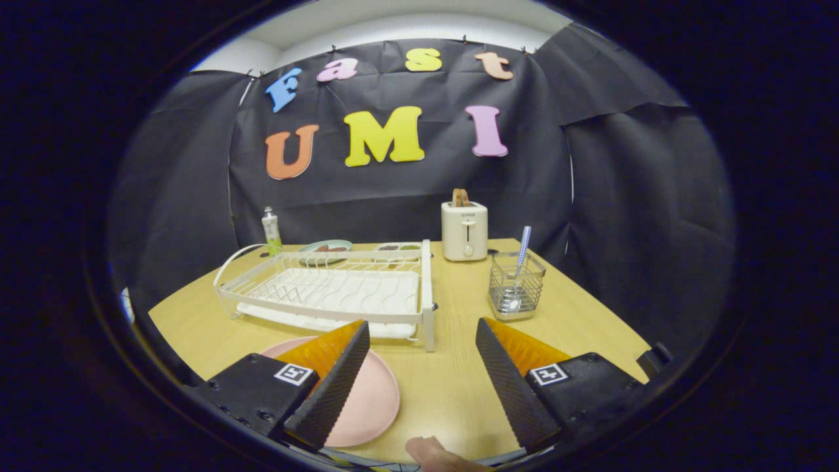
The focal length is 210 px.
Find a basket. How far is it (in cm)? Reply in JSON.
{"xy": [516, 285], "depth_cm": 34.0}
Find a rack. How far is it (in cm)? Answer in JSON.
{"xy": [328, 288], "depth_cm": 44.0}
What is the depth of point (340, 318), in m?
0.251
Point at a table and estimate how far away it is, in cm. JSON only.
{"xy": [446, 386], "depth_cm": 19.5}
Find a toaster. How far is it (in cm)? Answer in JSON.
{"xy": [465, 231], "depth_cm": 58.1}
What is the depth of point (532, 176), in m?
0.845
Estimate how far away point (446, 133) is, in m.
0.807
